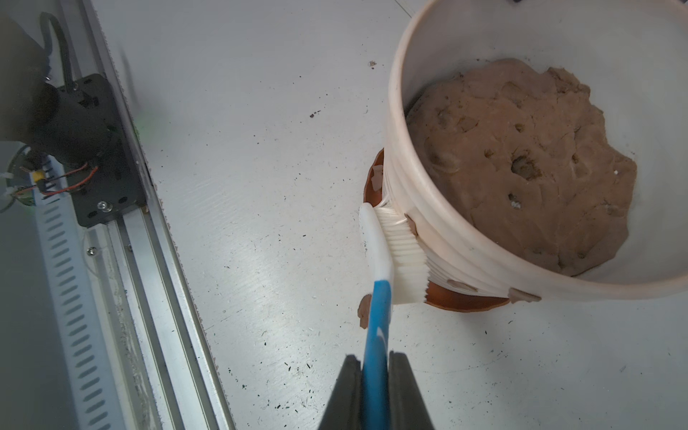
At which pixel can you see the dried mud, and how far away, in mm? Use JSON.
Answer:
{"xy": [522, 295], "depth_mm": 124}

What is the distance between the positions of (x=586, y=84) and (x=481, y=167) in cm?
10.4

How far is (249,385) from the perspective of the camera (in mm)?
244

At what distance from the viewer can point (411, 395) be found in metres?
0.07

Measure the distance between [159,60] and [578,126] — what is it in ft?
1.59

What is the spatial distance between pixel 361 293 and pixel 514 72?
0.23m

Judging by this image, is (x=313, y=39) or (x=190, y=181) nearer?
(x=190, y=181)

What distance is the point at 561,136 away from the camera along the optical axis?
6.86 inches

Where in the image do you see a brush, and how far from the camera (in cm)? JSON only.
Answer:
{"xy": [403, 253], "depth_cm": 12.4}

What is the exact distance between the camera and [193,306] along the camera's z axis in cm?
26.2

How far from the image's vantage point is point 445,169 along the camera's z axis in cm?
16.7

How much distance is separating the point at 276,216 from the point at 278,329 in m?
0.12

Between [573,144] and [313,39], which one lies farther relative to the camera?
[313,39]

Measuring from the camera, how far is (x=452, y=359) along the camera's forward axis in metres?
0.25

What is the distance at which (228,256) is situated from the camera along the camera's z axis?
274mm

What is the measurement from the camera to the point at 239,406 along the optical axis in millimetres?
240

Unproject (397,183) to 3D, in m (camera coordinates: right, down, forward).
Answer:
(0.023, -0.020, 0.134)

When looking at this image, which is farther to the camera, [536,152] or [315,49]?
[315,49]

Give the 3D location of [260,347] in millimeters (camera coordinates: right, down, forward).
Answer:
(-102, 122, 253)
